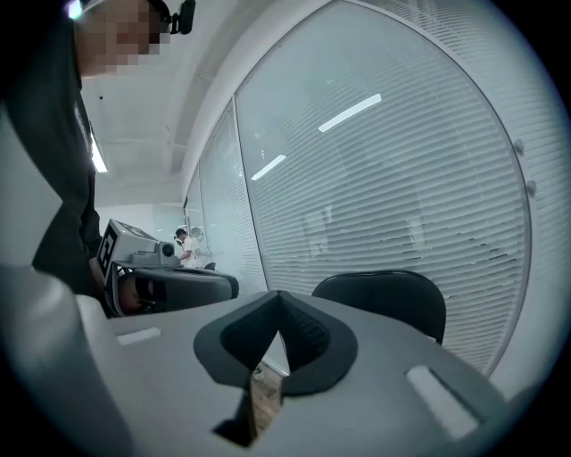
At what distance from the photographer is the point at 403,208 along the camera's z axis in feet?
0.991

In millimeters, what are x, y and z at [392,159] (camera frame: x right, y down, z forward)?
(312, -190, 301)

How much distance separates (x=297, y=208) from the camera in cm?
56.9

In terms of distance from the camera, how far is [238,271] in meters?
1.058

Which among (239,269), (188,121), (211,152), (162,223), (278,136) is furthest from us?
(162,223)

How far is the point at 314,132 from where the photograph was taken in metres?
0.461

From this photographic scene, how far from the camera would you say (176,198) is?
9.728 feet

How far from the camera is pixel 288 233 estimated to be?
62.2cm

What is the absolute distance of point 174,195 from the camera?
2.952 m

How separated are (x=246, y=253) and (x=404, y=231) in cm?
87.8

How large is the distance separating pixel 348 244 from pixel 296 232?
22.8cm

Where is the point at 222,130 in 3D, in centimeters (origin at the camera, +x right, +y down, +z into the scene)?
(-59.5, -92.7, 109.1)

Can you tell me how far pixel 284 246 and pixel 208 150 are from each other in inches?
61.87

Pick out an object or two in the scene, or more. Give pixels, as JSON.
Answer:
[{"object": "chair", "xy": [385, 300]}]

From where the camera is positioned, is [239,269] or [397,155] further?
[239,269]

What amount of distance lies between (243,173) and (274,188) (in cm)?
33.5

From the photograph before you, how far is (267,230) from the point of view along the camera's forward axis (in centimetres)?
72.8

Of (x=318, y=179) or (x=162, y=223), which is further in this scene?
(x=162, y=223)
